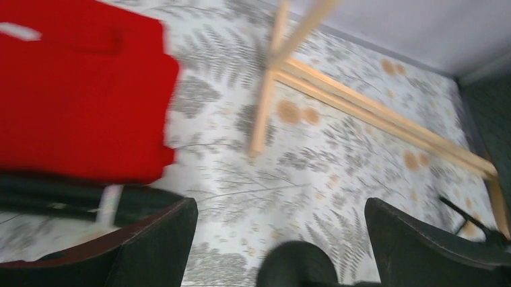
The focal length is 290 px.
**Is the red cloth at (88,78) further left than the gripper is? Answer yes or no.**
Yes

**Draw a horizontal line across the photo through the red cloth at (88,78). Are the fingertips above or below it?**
Below

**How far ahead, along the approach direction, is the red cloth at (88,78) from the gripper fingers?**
Roughly 16.1 cm

